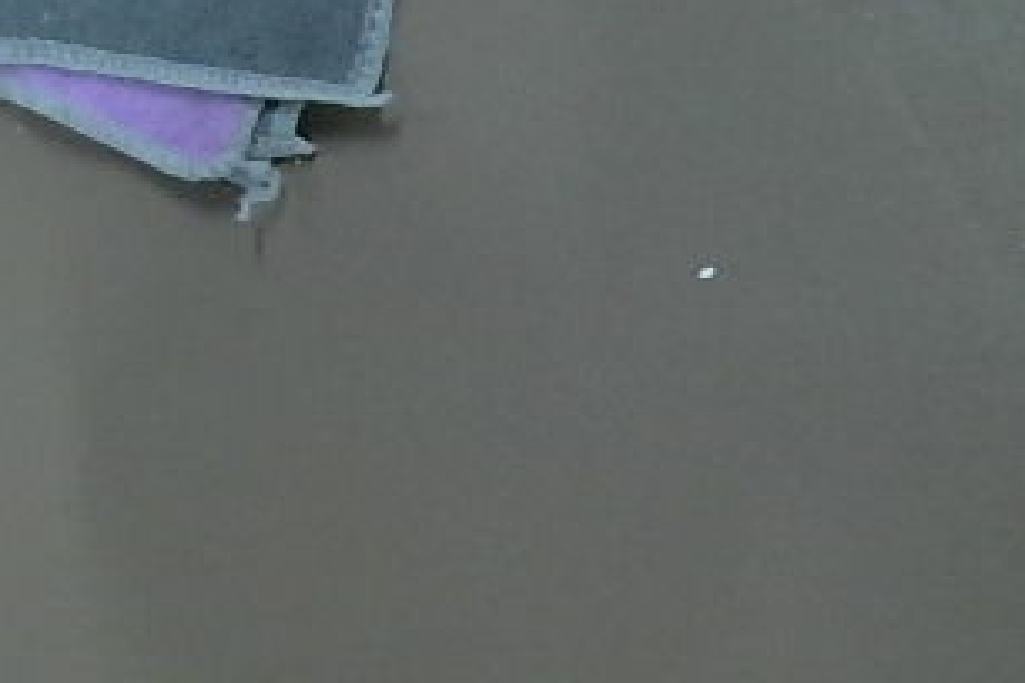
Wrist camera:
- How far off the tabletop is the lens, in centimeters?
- It's 30.6 centimeters up.
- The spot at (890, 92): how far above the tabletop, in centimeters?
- It's 0.0 centimeters up.
